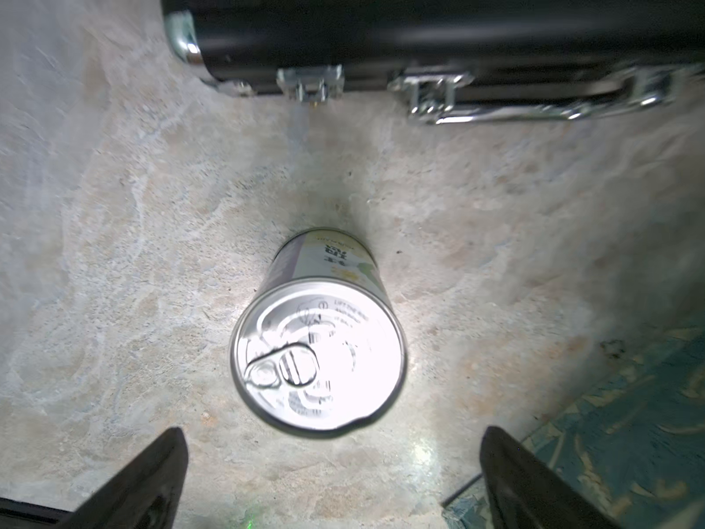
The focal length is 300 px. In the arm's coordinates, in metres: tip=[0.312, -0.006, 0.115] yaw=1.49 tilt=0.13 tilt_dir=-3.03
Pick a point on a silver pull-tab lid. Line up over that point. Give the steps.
Silver pull-tab lid: pixel (320, 340)
Spot straight below the gripper: (334, 369)
Offset right in the picture ≈ -0.006 m
Offset up in the picture ≈ 0.013 m
Picture right, in the arm's axes = (cos(yaw), sin(yaw)) = (cos(1.49), sin(1.49)) = (0.081, 0.997)
Picture up, in the arm's axes = (-sin(yaw), cos(yaw)) = (-0.997, 0.081)
Move = offset right × picture right + offset up × picture up = -0.006 × (0.081, 0.997) + 0.013 × (-0.997, 0.081) = (-0.013, -0.005) m
Target = tip + move = (0.312, -0.006) + (-0.013, -0.005) = (0.299, -0.011) m
Distance to move = √((-0.013)² + (-0.005)²) = 0.014 m
Lined up to begin with (within 0.02 m)? 0.014 < 0.02, so yes
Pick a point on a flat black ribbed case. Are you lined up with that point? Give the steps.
Flat black ribbed case: pixel (464, 40)
Spot straight below the gripper: (334, 369)
Offset right in the picture ≈ 0.046 m
Offset up in the picture ≈ 0.116 m
Picture right, in the arm's axes = (cos(yaw), sin(yaw)) = (cos(1.49), sin(1.49)) = (0.081, 0.997)
Picture up, in the arm's axes = (-sin(yaw), cos(yaw)) = (-0.997, 0.081)
Move = offset right × picture right + offset up × picture up = 0.046 × (0.081, 0.997) + 0.116 × (-0.997, 0.081) = (-0.112, 0.055) m
Target = tip + move = (0.312, -0.006) + (-0.112, 0.055) = (0.200, 0.049) m
Distance to move = √((-0.112)² + 0.055²) = 0.125 m
Lined up (within 0.02 m)? 0.125 ≥ 0.02, so no
